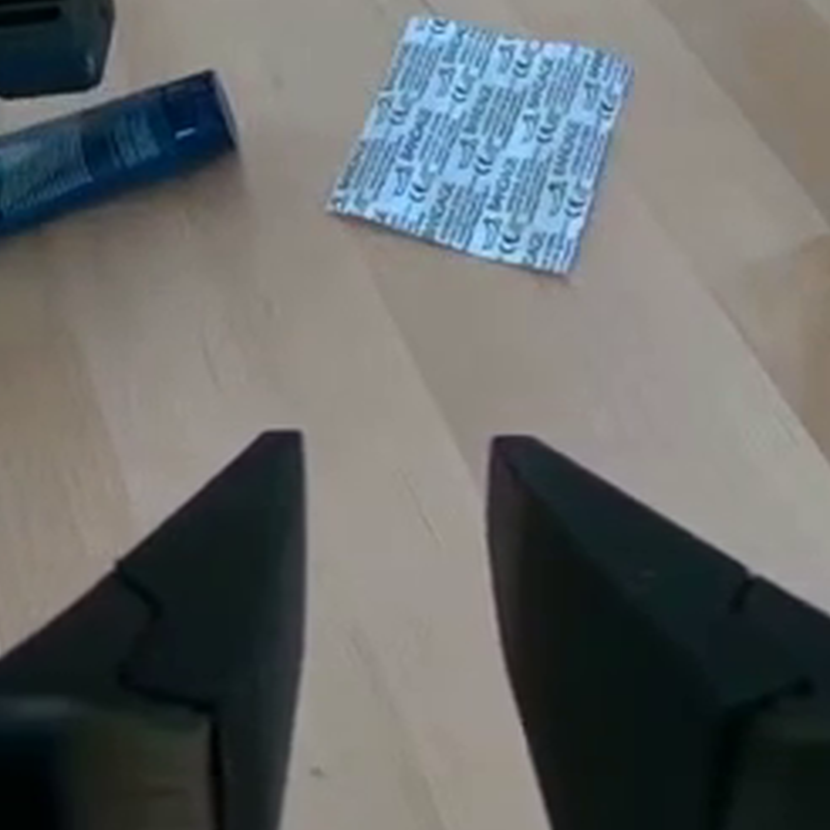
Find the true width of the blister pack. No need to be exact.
8 centimeters wide.
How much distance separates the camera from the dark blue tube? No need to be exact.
The depth is 37 centimeters.
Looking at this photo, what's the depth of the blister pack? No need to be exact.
Roughly 37 centimeters.
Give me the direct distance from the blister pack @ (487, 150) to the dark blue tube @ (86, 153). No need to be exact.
About 13 centimeters, straight-line.
